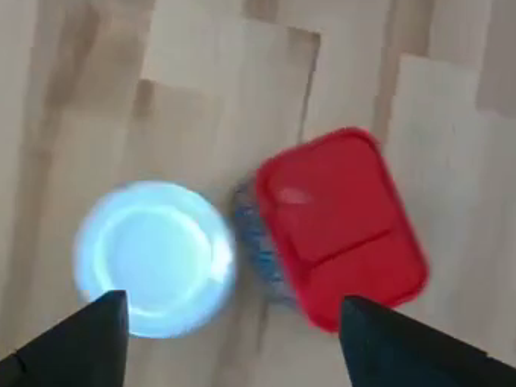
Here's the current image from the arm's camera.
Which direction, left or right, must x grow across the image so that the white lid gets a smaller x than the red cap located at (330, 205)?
right
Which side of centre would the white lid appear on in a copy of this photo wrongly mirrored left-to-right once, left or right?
right
